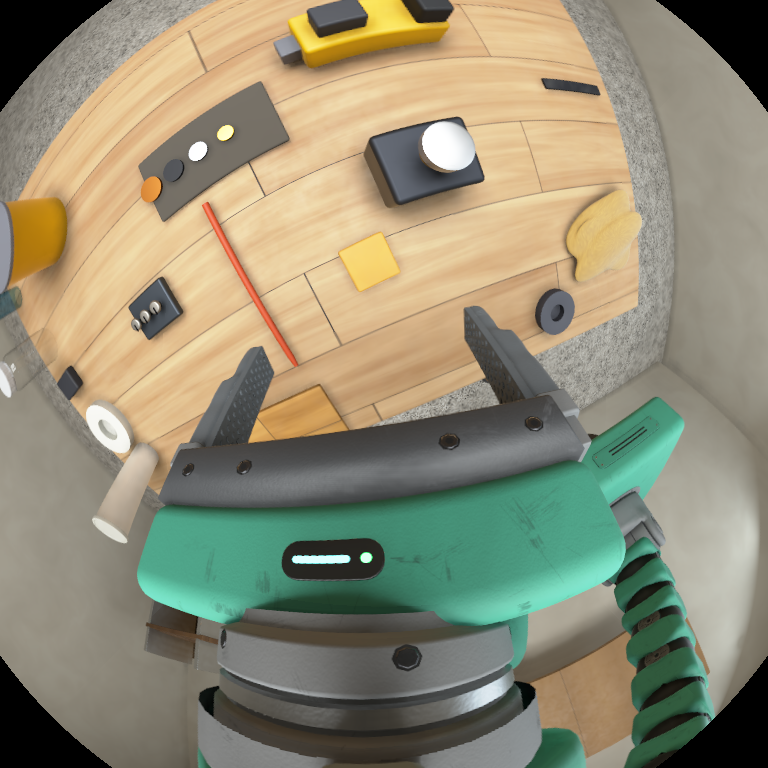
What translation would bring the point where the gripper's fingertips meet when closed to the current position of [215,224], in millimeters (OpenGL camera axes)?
(-242, 217, -176)

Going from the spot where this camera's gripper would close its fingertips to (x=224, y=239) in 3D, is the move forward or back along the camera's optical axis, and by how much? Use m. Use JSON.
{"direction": "forward", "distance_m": 0.193}

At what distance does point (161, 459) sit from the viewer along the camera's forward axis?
0.562 meters

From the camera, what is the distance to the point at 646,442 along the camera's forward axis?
32.8cm

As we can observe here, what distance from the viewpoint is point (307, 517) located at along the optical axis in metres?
0.050

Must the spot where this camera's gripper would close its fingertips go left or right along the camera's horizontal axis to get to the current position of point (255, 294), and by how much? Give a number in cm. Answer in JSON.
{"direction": "left", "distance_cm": 19.1}

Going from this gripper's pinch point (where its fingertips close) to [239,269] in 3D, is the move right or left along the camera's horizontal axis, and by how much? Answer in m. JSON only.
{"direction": "left", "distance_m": 0.211}

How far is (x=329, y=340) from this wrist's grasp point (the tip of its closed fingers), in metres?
0.338

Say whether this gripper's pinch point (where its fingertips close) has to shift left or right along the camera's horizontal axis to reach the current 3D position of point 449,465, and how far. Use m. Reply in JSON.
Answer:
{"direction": "right", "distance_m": 0.025}

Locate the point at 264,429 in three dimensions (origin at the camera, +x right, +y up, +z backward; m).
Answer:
(-0.245, -0.093, -0.541)

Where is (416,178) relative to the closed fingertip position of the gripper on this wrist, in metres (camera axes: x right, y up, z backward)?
(0.051, 0.225, -0.128)

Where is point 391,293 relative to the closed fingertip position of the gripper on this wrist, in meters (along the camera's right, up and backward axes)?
(0.024, 0.124, -0.296)

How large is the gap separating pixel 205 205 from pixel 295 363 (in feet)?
1.015

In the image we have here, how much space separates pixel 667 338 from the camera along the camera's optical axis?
5.403 ft

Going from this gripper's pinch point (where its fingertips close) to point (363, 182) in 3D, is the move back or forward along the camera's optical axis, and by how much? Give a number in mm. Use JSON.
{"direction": "forward", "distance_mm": 193}

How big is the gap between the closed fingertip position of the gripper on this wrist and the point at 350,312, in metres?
0.320

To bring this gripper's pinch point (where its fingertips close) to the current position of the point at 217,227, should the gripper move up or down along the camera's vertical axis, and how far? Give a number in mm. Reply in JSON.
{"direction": "up", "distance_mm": 212}

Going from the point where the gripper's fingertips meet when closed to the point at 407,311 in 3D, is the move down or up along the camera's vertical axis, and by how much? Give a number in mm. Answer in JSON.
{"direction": "up", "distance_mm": 99}
